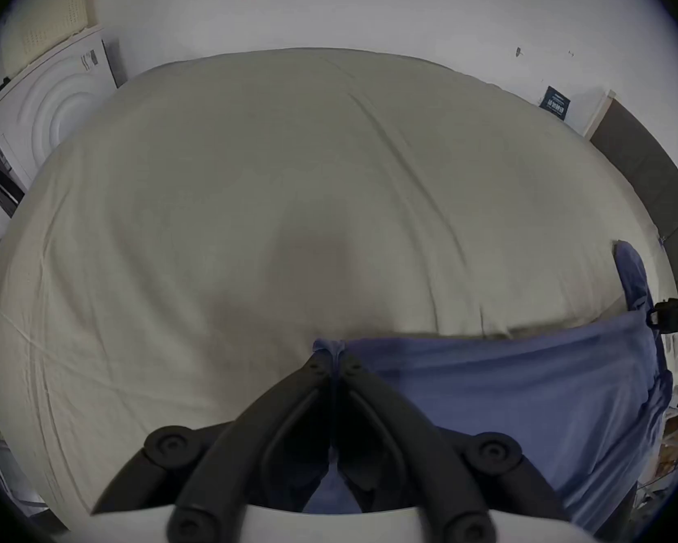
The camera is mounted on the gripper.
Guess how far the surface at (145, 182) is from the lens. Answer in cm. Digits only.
16.3
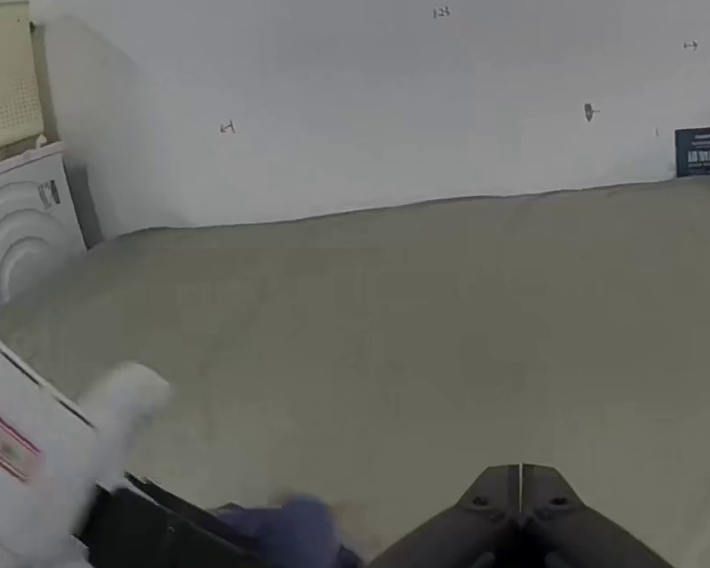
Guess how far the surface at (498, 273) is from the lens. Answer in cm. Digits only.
75.0
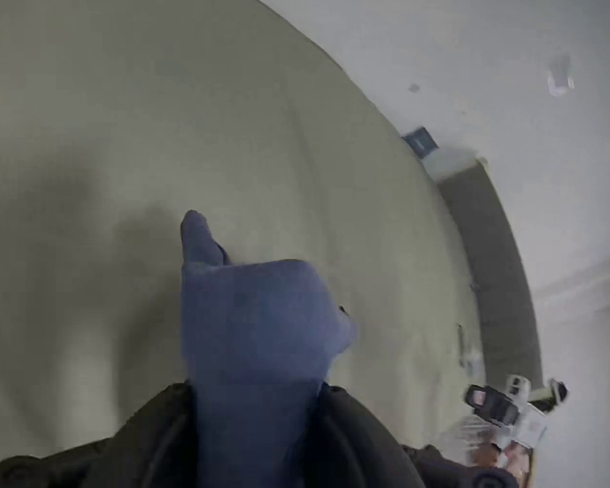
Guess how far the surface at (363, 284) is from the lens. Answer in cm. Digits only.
38.4
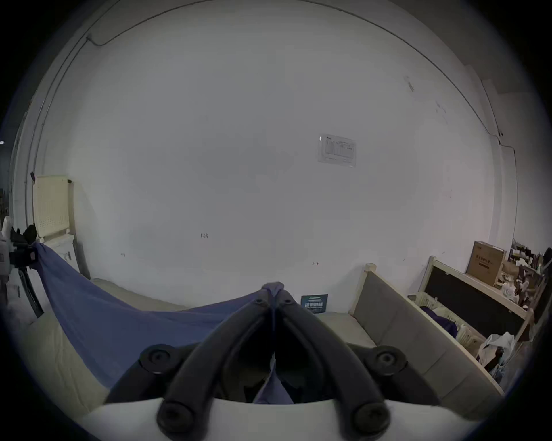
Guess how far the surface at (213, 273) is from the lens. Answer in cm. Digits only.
83.6
